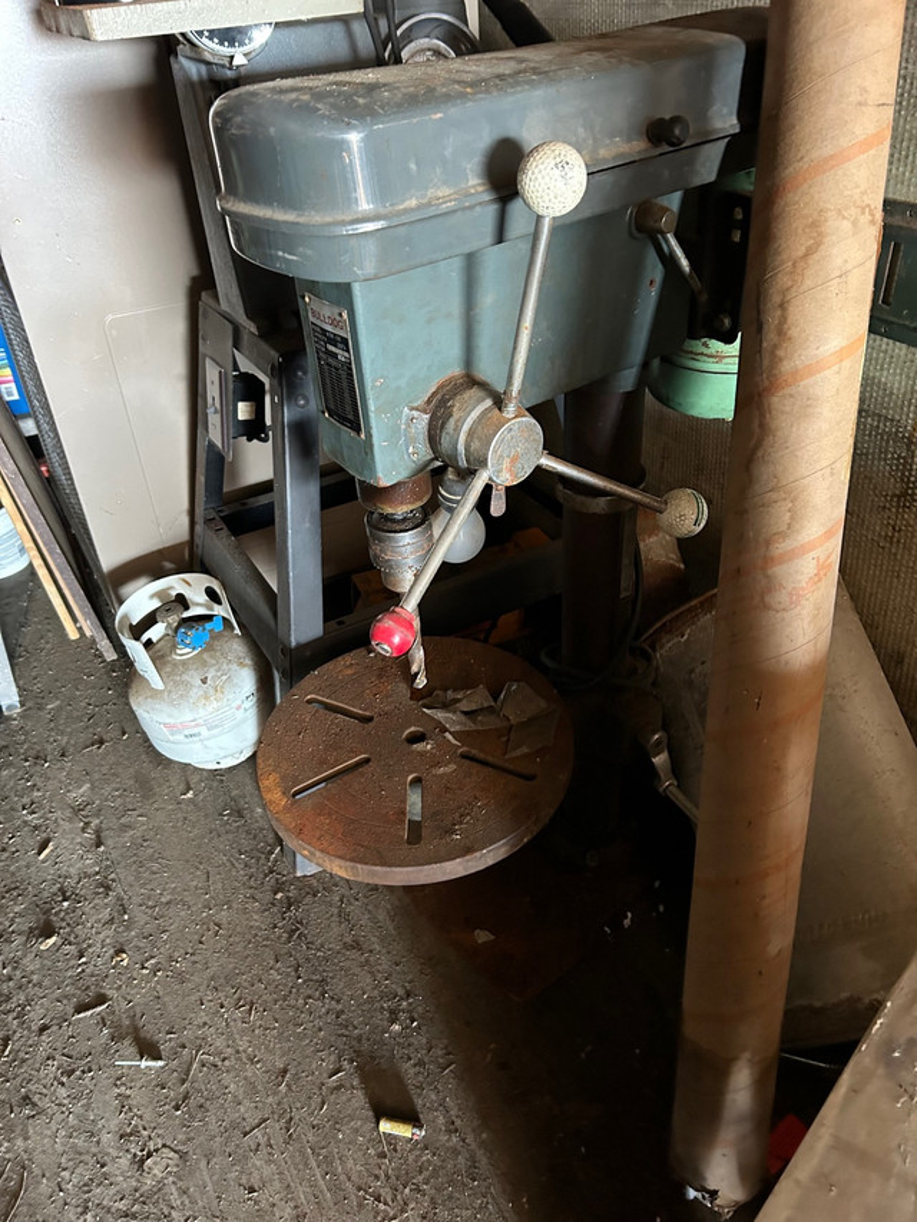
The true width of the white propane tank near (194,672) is 0.19 meters.
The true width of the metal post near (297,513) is 0.05 meters.
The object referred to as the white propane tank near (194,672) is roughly 0.27 meters long.
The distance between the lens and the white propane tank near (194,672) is 1.66 meters.
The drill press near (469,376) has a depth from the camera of 1.03 meters.
